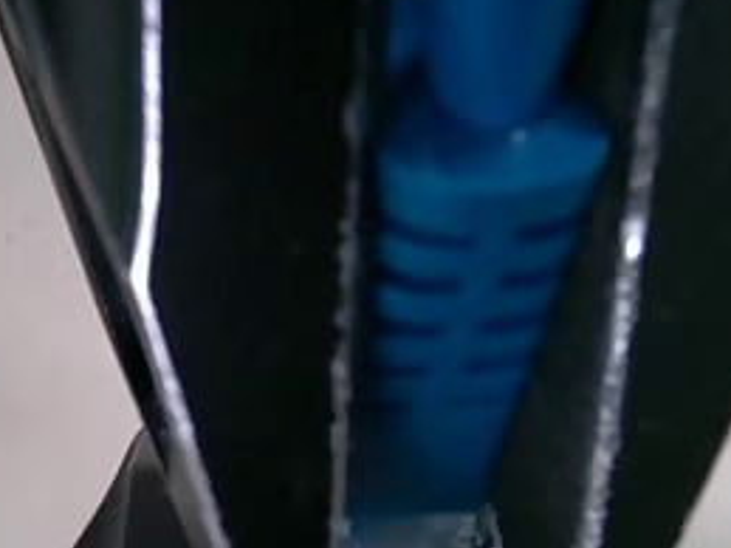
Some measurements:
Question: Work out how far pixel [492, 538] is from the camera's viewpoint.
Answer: It's roughly 5.9 cm from the lens.

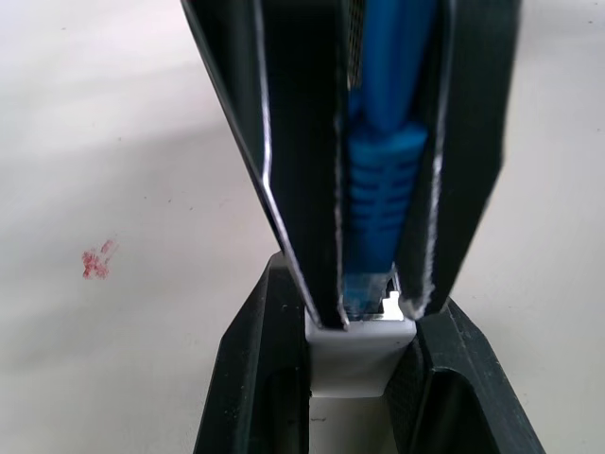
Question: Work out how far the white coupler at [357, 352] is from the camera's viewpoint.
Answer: It's roughly 6.6 cm from the lens.

